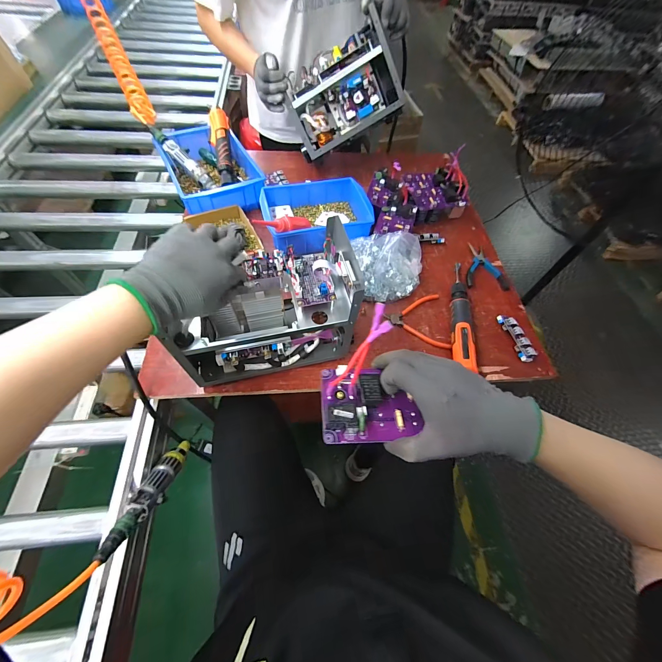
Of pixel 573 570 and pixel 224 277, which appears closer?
pixel 224 277

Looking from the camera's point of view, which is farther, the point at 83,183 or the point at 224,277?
the point at 83,183

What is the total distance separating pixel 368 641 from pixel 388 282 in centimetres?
55.5

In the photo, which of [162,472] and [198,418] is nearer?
[162,472]

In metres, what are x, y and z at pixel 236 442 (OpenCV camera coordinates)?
(-0.208, 0.245, 0.640)

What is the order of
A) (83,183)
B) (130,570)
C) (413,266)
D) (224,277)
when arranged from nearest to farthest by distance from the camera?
(224,277)
(130,570)
(413,266)
(83,183)

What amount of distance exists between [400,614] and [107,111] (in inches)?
76.17

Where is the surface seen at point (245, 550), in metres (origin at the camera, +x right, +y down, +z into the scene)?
(-0.155, 0.397, 0.526)

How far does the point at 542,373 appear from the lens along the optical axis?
1.896 ft

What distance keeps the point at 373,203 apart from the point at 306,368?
454 millimetres

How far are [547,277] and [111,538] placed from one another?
1745 mm

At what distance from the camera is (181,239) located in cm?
32.1

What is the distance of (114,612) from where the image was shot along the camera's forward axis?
409mm

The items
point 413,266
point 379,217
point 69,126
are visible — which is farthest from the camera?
point 69,126

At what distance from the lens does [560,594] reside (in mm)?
1000

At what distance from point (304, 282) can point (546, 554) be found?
4.368 feet

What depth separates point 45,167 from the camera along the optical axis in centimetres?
103.5

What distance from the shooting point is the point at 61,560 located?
0.656 m

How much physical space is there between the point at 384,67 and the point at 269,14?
0.346m

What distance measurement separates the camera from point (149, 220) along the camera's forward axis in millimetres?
915

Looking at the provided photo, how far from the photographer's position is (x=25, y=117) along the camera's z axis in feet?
3.474

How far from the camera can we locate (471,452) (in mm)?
265

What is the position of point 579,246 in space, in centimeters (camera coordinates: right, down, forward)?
(99.7, -34.0, 116.7)
